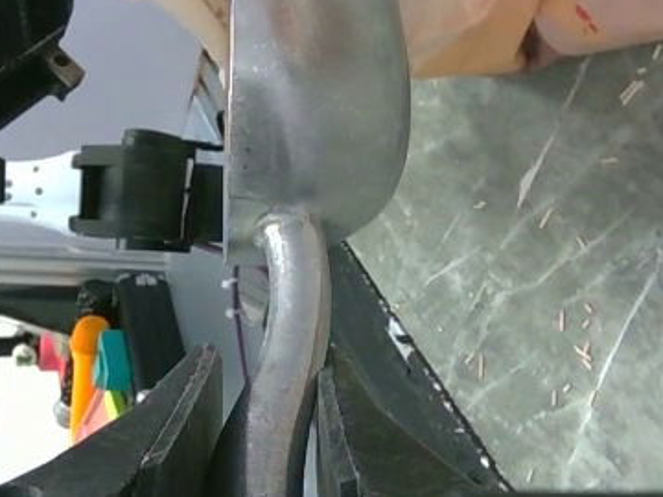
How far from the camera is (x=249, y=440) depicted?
11.4cm

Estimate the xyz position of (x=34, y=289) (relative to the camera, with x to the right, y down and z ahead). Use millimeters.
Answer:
(-377, 53, 896)

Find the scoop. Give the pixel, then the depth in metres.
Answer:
(308,35), 0.138 metres

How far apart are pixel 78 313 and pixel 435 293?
60.1 cm

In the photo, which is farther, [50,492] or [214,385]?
[214,385]

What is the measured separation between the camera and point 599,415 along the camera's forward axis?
288mm

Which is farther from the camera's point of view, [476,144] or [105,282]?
[105,282]

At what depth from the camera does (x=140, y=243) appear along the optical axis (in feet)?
1.746

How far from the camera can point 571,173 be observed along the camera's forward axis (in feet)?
1.015

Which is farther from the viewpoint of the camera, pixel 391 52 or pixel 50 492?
pixel 391 52

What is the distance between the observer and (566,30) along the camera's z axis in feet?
0.901

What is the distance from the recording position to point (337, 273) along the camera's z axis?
49.1 cm

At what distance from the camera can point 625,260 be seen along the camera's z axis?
11.11 inches

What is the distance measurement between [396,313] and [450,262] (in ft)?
0.188

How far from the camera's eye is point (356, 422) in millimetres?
97

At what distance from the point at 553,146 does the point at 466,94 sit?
0.240ft

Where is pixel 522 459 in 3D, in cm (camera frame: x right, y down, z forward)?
(8.5, 9.4, 32.3)

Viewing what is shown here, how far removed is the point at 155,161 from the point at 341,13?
1.306 feet
